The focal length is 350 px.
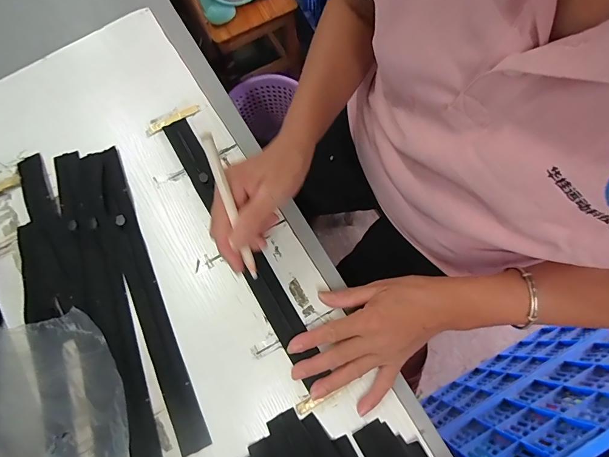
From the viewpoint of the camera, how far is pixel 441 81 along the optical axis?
0.255 metres

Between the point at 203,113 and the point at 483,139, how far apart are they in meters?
0.328

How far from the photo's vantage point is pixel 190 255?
39.4 cm

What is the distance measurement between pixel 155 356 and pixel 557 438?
23.23 inches

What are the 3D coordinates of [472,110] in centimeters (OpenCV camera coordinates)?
(11.6, -8.1, 24.9)

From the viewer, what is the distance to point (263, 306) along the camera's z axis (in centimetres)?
37.8

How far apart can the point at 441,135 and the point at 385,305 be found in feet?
0.523

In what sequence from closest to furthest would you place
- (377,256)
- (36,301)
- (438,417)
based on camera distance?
(36,301)
(377,256)
(438,417)

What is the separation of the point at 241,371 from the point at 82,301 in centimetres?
19.0

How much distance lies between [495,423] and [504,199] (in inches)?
23.69

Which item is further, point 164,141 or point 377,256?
point 377,256

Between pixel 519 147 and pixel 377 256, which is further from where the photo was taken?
pixel 377 256

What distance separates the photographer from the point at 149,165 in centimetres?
42.8

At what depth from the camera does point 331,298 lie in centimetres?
36.4

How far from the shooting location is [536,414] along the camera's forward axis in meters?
0.624

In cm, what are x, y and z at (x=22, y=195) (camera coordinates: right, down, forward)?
(-33.1, -3.7, 42.3)

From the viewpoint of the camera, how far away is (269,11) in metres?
0.871

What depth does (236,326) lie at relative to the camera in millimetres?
371

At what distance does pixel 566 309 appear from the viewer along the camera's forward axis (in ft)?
1.070

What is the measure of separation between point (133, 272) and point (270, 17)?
0.739 m

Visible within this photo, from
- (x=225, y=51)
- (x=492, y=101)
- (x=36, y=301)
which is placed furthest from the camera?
(x=225, y=51)

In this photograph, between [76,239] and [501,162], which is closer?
[501,162]

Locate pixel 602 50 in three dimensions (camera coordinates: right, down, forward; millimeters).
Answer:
(128, -76, 157)
